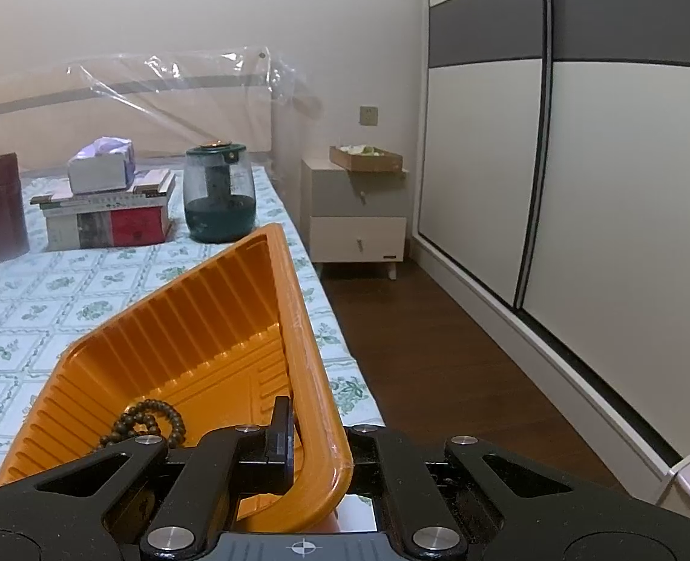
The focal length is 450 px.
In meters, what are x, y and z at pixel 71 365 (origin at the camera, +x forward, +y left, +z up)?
(0.304, 0.211, -0.065)

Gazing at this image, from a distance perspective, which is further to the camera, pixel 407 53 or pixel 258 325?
pixel 407 53

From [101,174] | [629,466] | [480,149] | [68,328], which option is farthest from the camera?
[480,149]

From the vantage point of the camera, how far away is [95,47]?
1571 mm

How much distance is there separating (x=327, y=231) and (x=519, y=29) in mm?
1049

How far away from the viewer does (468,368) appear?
4.416 feet

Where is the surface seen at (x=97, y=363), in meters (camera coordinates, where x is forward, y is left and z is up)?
(0.321, 0.196, -0.066)

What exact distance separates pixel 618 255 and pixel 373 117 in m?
1.332

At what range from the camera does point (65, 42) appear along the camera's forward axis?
1522 mm

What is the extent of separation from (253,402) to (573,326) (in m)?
1.143

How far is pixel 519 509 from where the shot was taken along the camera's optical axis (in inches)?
2.34

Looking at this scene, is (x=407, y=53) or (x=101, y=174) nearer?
(x=101, y=174)

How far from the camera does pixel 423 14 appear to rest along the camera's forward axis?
6.019 ft

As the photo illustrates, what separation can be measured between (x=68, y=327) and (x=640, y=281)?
3.643ft

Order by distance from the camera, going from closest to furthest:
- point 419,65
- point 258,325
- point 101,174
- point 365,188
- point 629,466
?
1. point 258,325
2. point 101,174
3. point 629,466
4. point 365,188
5. point 419,65

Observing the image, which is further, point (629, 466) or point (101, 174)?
point (629, 466)

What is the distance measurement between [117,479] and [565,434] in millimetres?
1225

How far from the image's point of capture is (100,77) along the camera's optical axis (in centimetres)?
158.6

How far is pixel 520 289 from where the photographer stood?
1387 mm

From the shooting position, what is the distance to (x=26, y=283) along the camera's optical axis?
1.782 feet

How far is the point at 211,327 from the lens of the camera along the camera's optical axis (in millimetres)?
331

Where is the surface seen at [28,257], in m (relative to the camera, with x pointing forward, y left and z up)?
(0.634, 0.531, 0.044)

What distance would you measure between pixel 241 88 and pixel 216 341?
5.499ft
